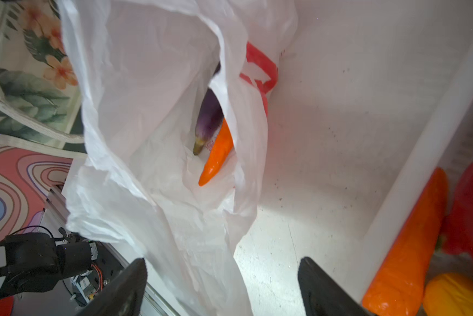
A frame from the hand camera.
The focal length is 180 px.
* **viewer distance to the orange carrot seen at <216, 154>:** 27.2 cm.
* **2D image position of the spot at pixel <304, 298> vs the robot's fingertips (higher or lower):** Lower.
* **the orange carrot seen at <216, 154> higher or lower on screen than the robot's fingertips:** Higher.
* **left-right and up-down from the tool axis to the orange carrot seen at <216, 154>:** 0.6 cm left; 2.5 cm down.
